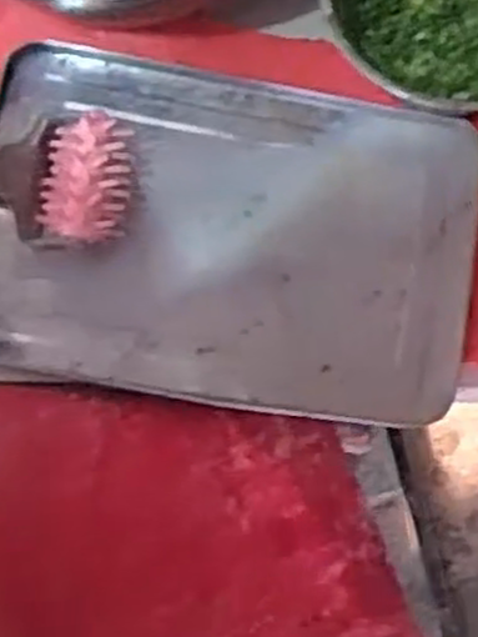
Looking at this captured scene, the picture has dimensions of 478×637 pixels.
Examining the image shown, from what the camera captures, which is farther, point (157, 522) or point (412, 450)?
point (412, 450)

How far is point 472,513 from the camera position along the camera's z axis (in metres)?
0.849

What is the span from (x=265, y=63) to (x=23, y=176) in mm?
192

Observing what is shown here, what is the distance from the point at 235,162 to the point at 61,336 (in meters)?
0.169

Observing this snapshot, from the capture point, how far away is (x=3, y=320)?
64.9 centimetres

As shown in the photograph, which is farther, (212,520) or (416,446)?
(416,446)

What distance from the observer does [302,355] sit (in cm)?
61.1

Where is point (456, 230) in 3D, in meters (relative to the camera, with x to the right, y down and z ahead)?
(0.148, -0.060, 0.631)

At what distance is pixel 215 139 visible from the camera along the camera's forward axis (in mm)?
679

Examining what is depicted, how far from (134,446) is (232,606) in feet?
0.387

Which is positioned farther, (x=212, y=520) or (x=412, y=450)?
(x=412, y=450)

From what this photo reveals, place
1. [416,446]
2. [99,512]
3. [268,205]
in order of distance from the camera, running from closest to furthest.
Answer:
[99,512], [268,205], [416,446]

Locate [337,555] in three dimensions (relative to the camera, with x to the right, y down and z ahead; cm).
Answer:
(6.6, 15.6, 62.2)

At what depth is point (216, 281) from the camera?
2.106ft

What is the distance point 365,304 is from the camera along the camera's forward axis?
62.0 centimetres

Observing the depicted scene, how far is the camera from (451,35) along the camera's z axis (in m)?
0.641

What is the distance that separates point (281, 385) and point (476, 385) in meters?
0.130

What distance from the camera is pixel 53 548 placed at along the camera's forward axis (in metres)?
0.576

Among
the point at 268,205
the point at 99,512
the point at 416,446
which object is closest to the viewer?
the point at 99,512

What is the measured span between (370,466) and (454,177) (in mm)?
560

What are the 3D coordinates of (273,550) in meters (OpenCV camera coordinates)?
(0.024, 0.151, 0.619)

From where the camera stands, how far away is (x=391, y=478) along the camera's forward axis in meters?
1.143

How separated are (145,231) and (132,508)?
0.187 meters
